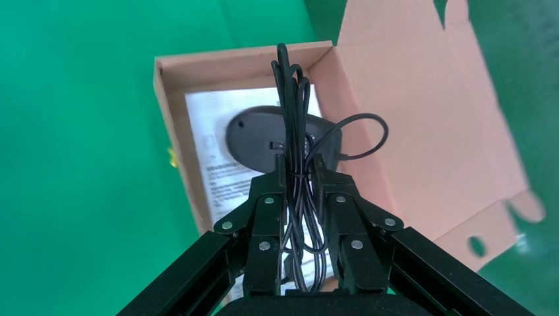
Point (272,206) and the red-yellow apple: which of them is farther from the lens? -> red-yellow apple not found
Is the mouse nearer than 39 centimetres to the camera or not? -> yep
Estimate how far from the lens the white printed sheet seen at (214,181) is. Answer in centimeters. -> 26.2 centimetres
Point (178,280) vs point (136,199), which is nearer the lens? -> point (178,280)
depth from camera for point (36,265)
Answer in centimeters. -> 19.8 centimetres
